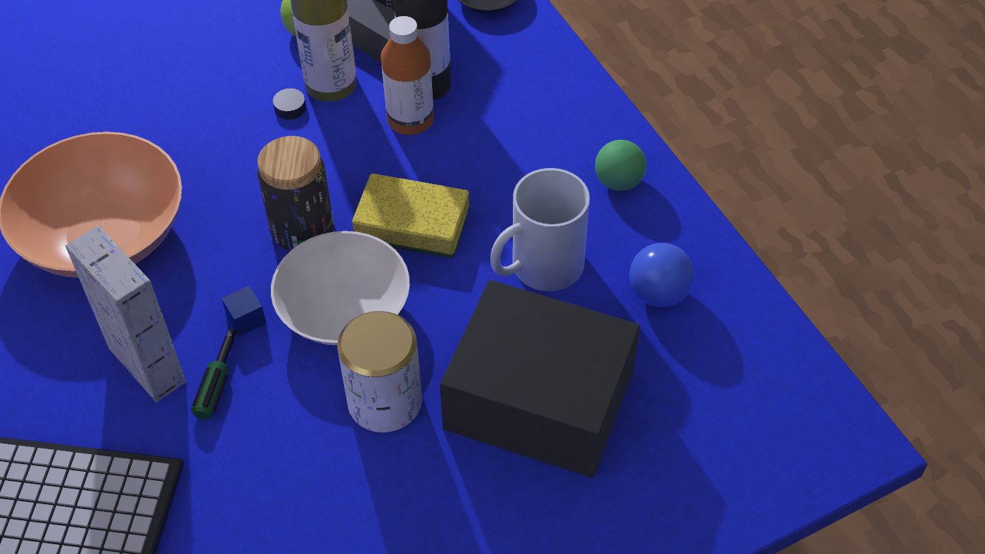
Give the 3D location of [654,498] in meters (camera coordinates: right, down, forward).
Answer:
(0.154, 0.210, 1.272)

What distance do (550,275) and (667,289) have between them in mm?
123

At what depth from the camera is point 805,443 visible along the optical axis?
4.284 ft

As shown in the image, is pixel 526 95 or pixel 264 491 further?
pixel 526 95

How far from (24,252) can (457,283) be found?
0.454 metres

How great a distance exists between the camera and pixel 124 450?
130.7cm

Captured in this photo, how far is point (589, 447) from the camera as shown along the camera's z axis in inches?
48.86

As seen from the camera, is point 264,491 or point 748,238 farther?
point 748,238

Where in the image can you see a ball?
(620, 165)

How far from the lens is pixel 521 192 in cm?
137.9

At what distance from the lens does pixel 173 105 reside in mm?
1585

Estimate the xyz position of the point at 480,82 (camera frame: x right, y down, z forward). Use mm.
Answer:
(-14, -233, 1604)

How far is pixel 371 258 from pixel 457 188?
0.126m

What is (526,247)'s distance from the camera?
4.502ft

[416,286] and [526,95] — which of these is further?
[526,95]

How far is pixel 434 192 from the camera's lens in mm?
1458

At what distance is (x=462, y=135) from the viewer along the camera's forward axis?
155.3 cm

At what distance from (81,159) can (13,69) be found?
220 millimetres

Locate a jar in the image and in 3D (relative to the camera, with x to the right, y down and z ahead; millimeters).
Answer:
(294, 190), at (-203, -88, 1372)
